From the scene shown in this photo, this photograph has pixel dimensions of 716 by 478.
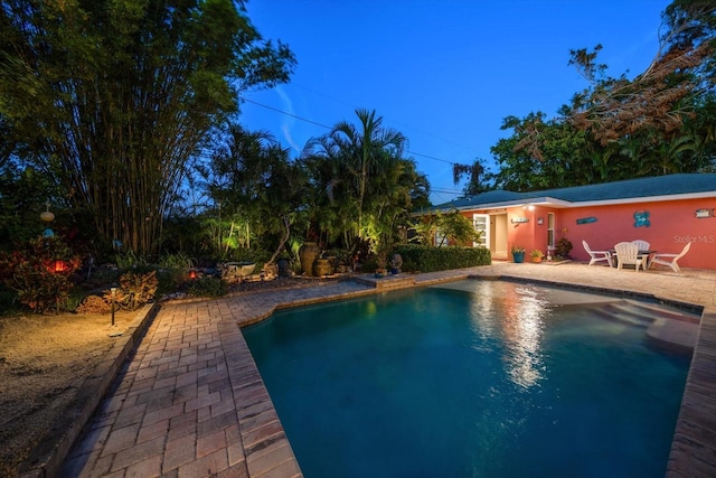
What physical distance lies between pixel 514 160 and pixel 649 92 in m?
6.73

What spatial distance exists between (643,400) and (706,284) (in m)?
6.24

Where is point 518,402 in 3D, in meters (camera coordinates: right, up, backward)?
(1.62, -1.65, -2.86)

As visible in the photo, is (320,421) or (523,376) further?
(523,376)

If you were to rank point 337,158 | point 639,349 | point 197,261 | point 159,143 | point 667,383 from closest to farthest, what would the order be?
point 667,383 → point 639,349 → point 159,143 → point 197,261 → point 337,158

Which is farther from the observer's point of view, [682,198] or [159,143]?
[682,198]

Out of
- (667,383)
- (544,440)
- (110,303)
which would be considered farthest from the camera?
(110,303)

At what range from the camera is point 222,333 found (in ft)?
12.9

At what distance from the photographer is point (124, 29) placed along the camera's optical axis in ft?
14.0

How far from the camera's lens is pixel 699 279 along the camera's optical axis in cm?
717

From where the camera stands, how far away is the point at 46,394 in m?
2.35

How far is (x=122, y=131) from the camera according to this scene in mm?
5844

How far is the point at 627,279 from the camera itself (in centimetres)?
749

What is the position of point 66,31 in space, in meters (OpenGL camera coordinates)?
(-3.86, 2.74, -3.75)

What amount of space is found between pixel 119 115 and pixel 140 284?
3159mm

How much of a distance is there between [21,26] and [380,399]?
282 inches

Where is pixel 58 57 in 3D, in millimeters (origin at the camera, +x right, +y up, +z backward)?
(-4475, 2710, -4230)

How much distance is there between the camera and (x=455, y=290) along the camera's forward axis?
7.39 meters

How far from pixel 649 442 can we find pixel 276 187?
7.83 metres

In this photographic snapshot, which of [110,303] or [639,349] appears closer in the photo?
[639,349]

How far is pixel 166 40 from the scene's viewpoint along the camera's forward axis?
508 cm

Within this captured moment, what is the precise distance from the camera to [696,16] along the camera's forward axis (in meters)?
14.0

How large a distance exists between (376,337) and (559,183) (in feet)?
62.0
